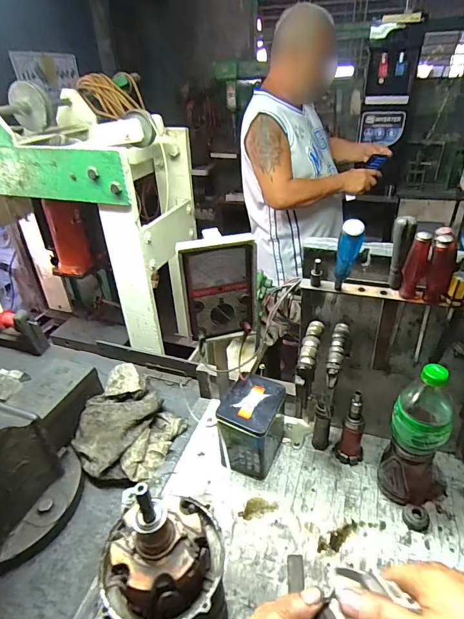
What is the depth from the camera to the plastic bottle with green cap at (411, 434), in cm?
57.4
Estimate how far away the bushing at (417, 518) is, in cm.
60.3
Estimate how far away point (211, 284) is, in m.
0.588
